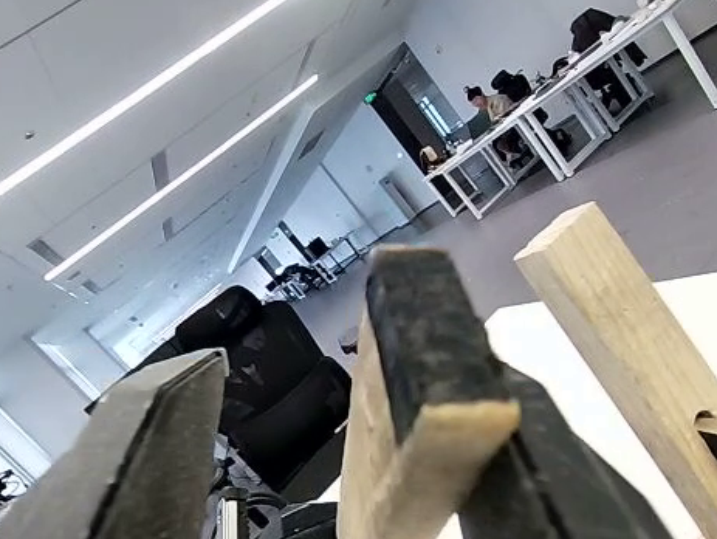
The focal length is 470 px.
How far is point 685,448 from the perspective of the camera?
0.18 m

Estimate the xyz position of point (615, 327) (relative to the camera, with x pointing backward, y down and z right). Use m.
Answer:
(-0.185, 0.023, 0.098)

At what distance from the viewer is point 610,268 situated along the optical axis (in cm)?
18.9

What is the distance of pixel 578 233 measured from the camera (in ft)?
0.62

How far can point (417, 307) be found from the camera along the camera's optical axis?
6.9 cm

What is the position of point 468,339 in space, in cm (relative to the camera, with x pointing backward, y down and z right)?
(-6.5, 1.0, 1.5)

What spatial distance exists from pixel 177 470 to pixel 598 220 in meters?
0.18

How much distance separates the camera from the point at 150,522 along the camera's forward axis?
0.06m

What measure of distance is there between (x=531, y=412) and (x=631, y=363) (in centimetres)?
14.4

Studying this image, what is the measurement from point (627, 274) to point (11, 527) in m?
0.20

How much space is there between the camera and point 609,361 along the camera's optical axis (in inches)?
7.35

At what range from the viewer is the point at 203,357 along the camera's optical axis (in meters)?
0.09

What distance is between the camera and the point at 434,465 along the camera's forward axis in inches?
2.41

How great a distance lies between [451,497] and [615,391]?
154mm

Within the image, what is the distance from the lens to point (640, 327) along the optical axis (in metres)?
0.19

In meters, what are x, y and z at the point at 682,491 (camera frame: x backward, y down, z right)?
(-0.186, 0.089, 0.130)
